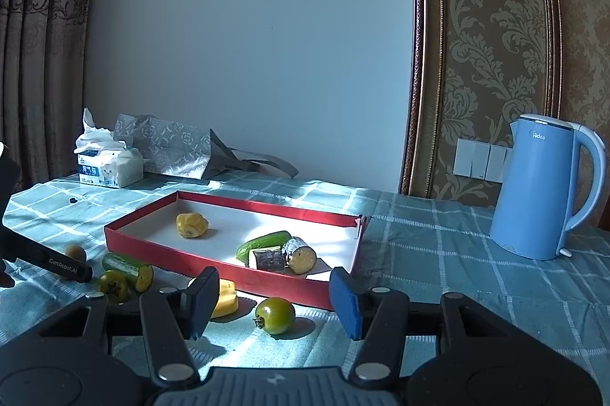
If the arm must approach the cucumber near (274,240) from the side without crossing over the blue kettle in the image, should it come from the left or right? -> Left
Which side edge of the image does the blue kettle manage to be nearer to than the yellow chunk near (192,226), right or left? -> Right
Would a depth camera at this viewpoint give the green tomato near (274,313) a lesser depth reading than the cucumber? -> Yes
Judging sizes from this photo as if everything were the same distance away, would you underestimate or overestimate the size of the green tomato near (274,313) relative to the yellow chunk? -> Overestimate
